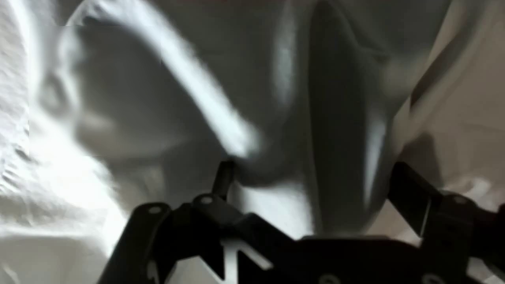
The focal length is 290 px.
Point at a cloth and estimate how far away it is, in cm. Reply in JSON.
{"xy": [184, 85], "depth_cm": 13.4}
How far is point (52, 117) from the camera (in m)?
0.138
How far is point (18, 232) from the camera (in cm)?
17.2
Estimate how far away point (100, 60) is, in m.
0.128
